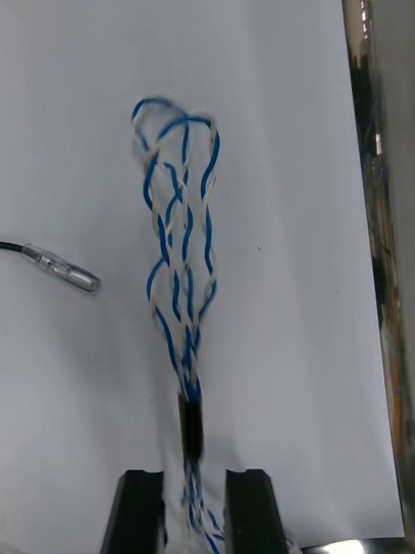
**Question:** Please verify whether the lens is less than 200 millimetres from the surface at (208,127). Yes or no?
**Answer:** Yes

**Question:** Compare the surface at (262,440) with the surface at (303,117): which one is closer to the camera?
**Answer:** That's the surface at (303,117).

**Question:** Which one is closer up, the surface at (357,383) or the surface at (341,40)?
**Answer:** It's the surface at (341,40).

**Question:** Work out how far the surface at (28,6) is from the camera's viewpoint. In millimeters, please.
**Answer:** Roughly 98 millimetres.

**Question:** i need the depth for the surface at (188,111)
In millimeters, please.
**Answer:** About 107 millimetres.

**Question:** Please estimate how far the surface at (188,111) lies from the surface at (262,440). In millimeters, please.
**Answer:** Around 106 millimetres, point to point.

